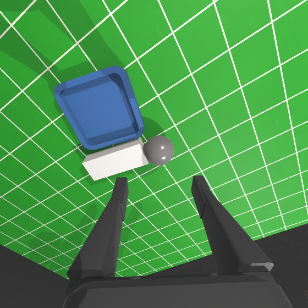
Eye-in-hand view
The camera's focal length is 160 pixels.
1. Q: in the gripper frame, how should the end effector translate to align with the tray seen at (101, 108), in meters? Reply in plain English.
Aligning the claw with the tray in the gripper's own frame takes 0.073 meters left and 0.049 meters up.
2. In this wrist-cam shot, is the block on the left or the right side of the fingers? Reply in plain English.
From the hand's current position, the block is to the left.
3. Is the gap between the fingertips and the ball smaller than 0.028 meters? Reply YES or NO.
NO
